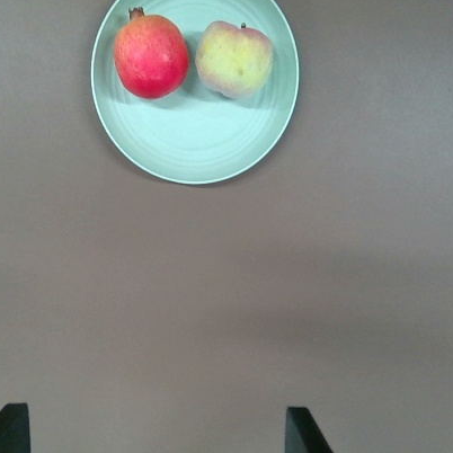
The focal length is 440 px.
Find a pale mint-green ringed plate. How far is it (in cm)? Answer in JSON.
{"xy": [193, 136], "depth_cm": 50.4}
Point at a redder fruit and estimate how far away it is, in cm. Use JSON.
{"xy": [150, 47], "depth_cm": 42.2}
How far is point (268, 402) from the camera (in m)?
0.607
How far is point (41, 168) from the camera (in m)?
0.516
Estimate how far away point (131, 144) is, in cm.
49.9
